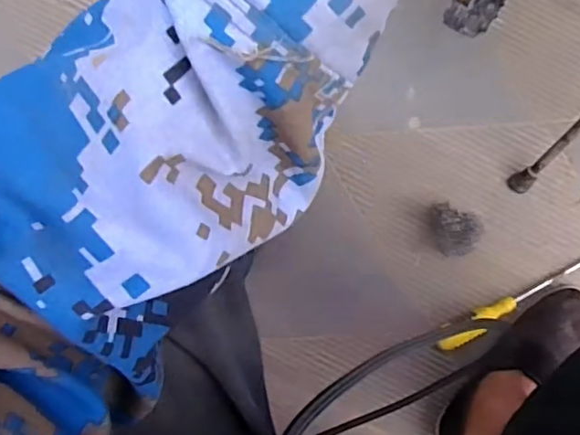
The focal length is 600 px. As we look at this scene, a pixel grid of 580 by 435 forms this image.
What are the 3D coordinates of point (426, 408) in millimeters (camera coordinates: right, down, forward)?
(177, 249, 779)

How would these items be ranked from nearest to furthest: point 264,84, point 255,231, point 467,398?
point 264,84 < point 255,231 < point 467,398

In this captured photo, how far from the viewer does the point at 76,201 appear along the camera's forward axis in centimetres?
19.0

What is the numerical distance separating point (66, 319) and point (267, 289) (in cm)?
55.8

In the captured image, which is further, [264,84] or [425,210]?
[425,210]

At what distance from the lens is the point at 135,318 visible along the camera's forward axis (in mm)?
204

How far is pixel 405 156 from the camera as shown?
0.752m

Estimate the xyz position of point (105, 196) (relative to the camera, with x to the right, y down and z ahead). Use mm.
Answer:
(-58, -6, 186)

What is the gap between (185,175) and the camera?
7.29 inches

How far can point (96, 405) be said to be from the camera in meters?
0.206

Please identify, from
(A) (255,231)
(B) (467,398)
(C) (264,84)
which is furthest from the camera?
(B) (467,398)

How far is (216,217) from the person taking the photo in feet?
0.632

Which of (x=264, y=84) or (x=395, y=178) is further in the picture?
(x=395, y=178)

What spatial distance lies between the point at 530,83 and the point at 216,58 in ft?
2.310

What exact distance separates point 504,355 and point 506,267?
0.357 feet

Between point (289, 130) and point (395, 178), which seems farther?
point (395, 178)

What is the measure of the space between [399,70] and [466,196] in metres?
0.178

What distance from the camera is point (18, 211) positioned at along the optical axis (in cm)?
18.2

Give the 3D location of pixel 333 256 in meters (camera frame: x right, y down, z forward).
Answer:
(0.055, 0.049, 0.747)

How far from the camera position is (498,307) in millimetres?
750

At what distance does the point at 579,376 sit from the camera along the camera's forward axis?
584mm

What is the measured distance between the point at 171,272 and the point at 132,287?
0.51 inches

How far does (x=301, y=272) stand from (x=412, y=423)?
0.809ft
